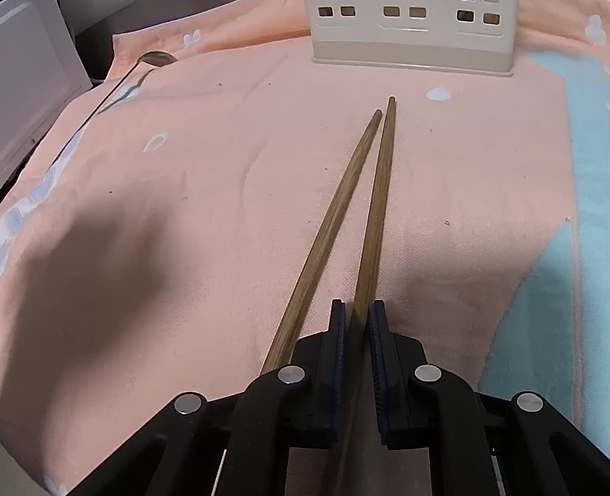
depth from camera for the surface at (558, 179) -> 145 millimetres.
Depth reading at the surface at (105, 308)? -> 160 millimetres.
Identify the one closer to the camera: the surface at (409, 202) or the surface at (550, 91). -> The surface at (409, 202).
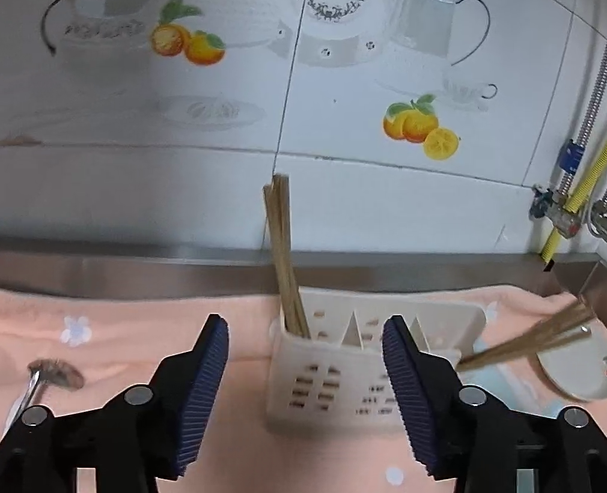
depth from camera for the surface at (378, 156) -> 367 millimetres.
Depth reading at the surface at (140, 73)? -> 271 millimetres.
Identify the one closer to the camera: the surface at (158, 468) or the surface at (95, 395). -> The surface at (158, 468).
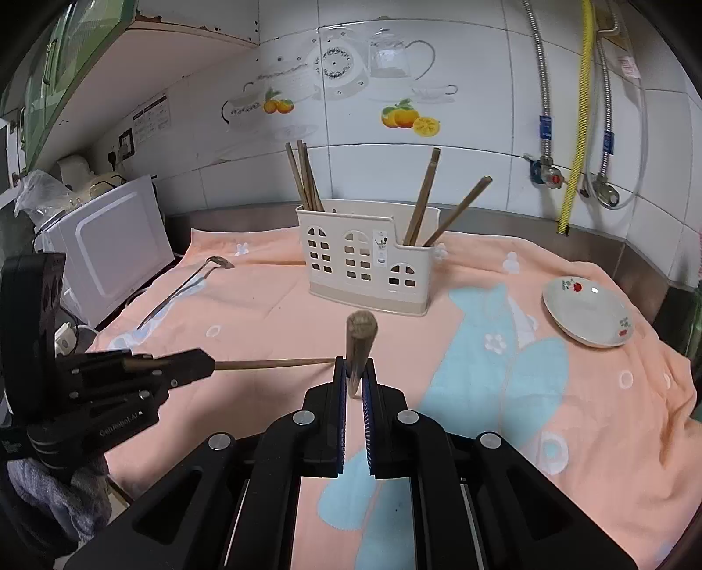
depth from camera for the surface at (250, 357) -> 331 millimetres.
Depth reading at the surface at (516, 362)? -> 289 millimetres.
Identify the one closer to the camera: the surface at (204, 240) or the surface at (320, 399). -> The surface at (320, 399).
